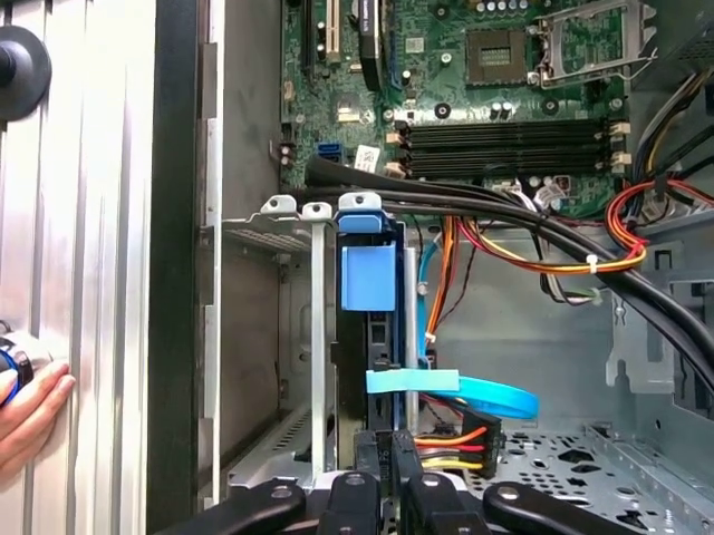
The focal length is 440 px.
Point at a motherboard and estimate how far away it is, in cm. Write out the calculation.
Pixel: (499, 95)
Edges: (282, 100), (626, 109)
Apparent span = √((626 - 282)² + (109 - 100)²) = 344 px
Actual span ≈ 24.6 cm
Depth = focal length × actual span / apparent span = 440 × 24.6 / 344 = 31.5 cm
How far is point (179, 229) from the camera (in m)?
0.173
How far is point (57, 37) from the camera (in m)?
0.382
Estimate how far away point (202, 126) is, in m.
0.179
